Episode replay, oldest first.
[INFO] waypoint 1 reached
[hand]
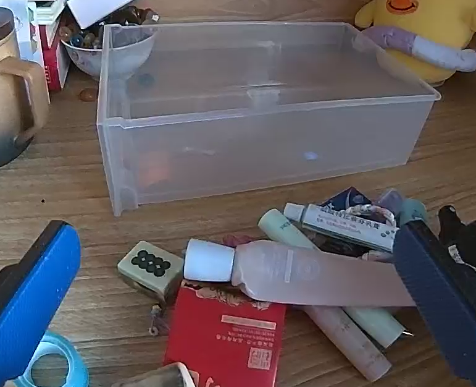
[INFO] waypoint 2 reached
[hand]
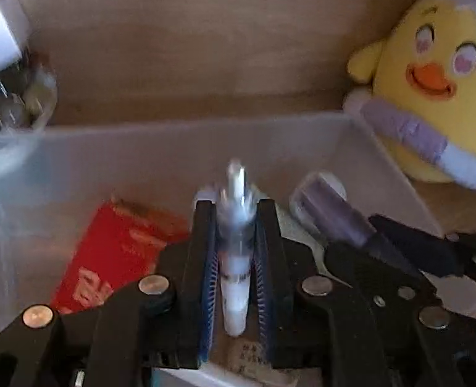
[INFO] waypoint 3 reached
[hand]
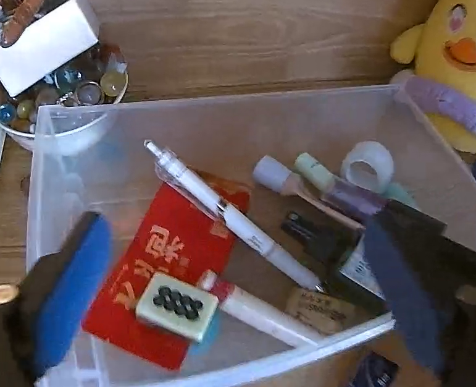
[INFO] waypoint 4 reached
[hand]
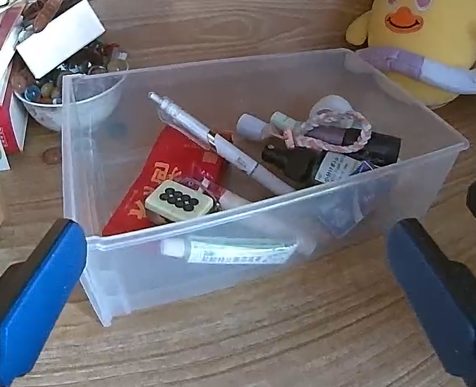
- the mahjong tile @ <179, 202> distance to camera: 219 millimeters
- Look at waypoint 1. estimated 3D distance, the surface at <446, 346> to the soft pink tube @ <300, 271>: 118 millimeters
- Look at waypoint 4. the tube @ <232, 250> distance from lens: 198 millimeters
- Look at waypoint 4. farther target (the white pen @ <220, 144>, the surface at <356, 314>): The white pen @ <220, 144>
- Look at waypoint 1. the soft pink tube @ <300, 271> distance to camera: 191 millimeters
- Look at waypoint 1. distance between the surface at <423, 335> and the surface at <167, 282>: 154 millimeters
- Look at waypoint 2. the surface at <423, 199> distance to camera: 335 millimeters
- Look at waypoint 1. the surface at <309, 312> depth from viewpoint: 195 millimeters
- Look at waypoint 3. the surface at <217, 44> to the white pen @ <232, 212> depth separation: 105 millimeters
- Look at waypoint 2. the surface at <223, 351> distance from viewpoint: 203 millimeters
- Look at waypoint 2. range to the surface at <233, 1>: 268 millimeters
